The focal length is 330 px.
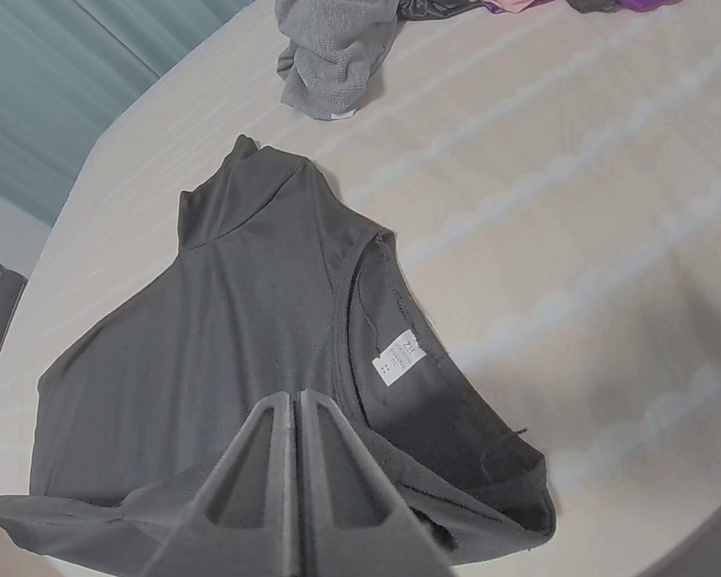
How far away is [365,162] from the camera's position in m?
0.29

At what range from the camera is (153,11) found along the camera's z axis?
0.94 m

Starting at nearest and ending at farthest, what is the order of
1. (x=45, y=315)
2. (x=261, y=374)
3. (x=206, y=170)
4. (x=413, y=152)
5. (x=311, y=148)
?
1. (x=261, y=374)
2. (x=413, y=152)
3. (x=311, y=148)
4. (x=206, y=170)
5. (x=45, y=315)

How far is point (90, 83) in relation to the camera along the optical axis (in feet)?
3.63

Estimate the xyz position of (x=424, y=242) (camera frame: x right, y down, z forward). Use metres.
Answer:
(0.045, -0.031, 0.234)

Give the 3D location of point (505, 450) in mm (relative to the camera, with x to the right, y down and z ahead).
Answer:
(74, 81, 162)

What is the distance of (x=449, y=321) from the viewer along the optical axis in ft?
0.68

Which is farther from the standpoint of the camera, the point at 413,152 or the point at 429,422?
the point at 413,152

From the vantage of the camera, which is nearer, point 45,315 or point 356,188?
point 356,188

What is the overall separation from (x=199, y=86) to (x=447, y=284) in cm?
75.6

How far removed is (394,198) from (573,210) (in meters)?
0.13

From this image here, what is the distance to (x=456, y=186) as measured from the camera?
239 mm

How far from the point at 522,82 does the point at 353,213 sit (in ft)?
0.61

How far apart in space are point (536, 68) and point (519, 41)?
48 mm

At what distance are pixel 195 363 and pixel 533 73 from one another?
0.39 metres

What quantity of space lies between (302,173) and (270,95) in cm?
22.6

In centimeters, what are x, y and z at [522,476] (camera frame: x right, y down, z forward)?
(8.0, 9.2, 15.3)

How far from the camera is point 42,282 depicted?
638mm

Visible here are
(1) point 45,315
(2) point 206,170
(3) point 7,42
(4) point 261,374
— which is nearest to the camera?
(4) point 261,374

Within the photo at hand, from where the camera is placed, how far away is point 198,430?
0.24 m

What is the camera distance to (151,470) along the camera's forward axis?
0.25 meters

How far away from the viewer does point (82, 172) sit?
966mm

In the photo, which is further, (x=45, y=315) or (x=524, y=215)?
(x=45, y=315)
